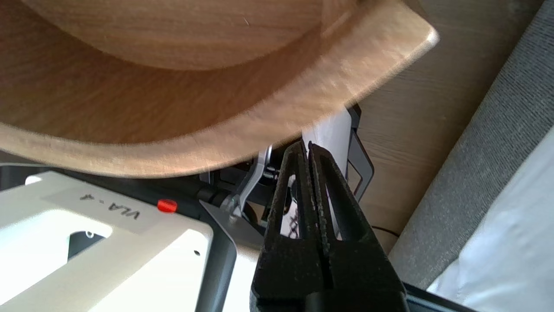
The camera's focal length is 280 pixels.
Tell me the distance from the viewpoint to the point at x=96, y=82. 19.8 cm
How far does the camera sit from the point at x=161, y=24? 20.1 cm
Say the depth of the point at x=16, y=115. 16.2 cm
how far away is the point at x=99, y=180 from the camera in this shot 30.0 cm
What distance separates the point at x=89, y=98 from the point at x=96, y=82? 2.2 cm
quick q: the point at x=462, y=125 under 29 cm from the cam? No
